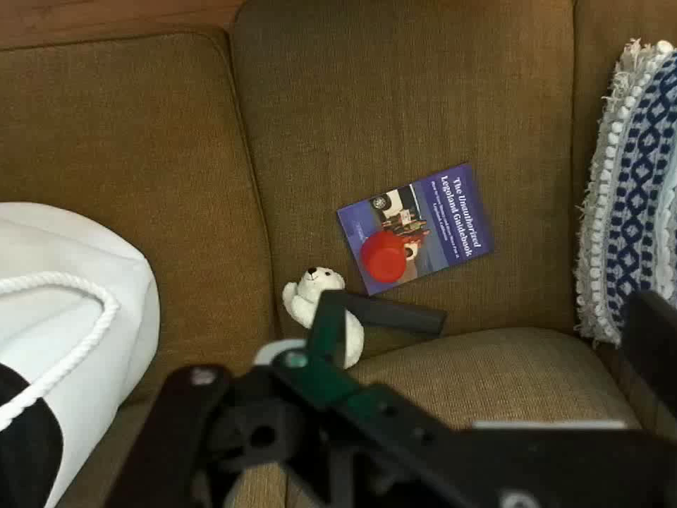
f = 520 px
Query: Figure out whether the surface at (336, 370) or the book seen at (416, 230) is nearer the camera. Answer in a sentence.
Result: The surface at (336, 370) is closest.
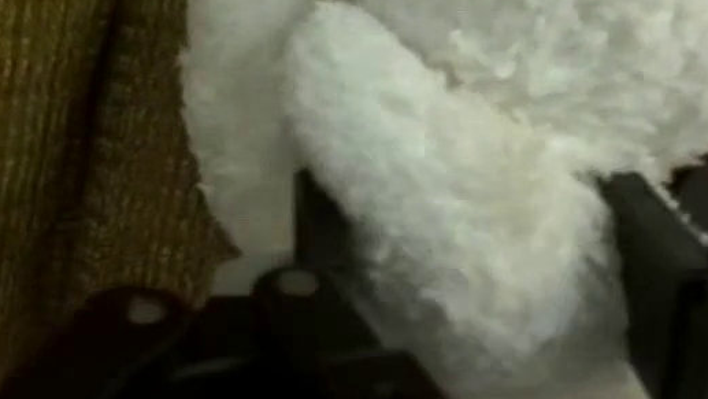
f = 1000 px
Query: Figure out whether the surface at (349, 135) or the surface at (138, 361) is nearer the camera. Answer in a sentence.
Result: The surface at (138, 361) is closest.
